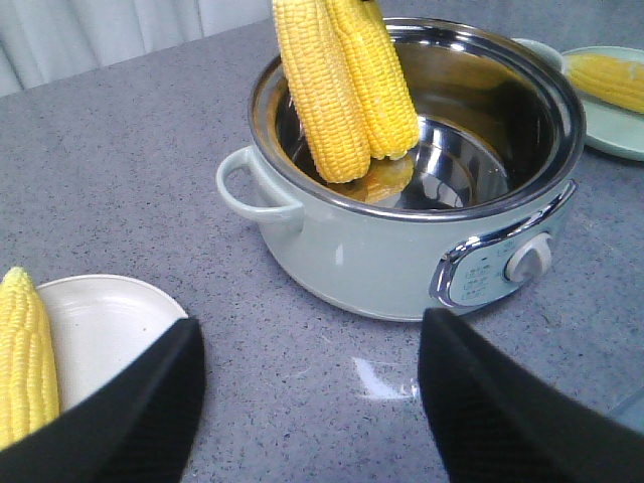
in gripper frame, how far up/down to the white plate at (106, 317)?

down 143 mm

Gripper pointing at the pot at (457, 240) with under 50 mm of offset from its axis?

no

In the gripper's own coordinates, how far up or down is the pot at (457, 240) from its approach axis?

down 49 mm

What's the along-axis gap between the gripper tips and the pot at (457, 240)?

169 mm

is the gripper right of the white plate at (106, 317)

yes

